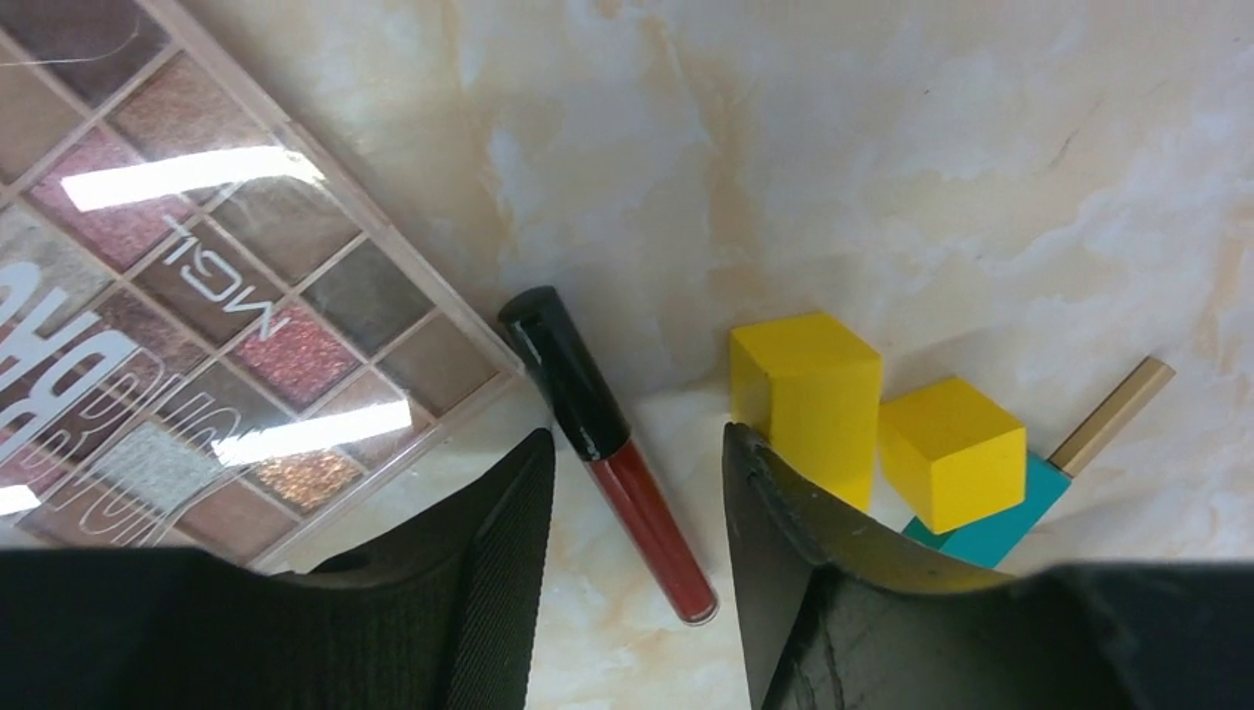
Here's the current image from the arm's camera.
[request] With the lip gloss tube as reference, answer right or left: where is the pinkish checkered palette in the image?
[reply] left
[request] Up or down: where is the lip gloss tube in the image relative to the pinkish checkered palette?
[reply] down
